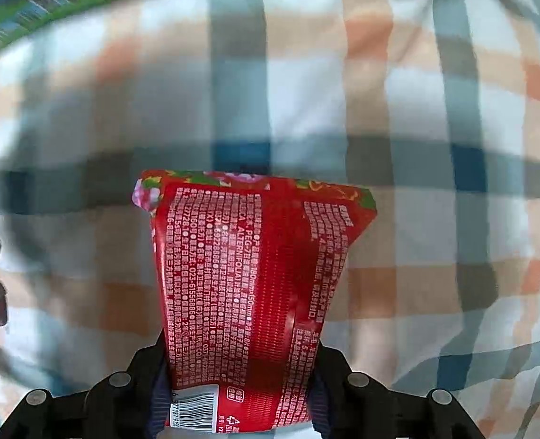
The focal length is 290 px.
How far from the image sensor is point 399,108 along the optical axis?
172 millimetres

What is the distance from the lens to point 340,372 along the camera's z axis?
8.1 centimetres

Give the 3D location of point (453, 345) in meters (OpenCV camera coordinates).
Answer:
(0.151, 0.094, 0.184)

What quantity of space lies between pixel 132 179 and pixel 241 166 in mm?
70

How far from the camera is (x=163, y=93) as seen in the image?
167mm

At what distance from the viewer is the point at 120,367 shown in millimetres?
172

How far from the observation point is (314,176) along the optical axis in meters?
0.17

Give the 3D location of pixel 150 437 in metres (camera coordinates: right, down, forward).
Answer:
(-0.029, 0.056, 0.055)

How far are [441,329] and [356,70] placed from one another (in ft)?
0.63

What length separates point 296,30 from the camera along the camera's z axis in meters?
0.16

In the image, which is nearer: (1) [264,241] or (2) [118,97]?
(1) [264,241]

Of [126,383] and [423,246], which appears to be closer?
[126,383]

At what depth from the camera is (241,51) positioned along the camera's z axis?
16.4 centimetres

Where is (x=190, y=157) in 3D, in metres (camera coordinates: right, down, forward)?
(-0.047, -0.038, 0.169)

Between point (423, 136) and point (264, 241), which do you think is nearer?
point (264, 241)

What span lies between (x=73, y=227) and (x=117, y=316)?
7.0cm

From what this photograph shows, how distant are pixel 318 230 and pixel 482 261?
0.601 ft

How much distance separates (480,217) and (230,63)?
0.666 ft

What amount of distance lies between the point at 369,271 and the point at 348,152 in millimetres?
75

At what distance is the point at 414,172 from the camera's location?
174mm

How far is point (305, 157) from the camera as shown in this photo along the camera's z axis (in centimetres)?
17.0
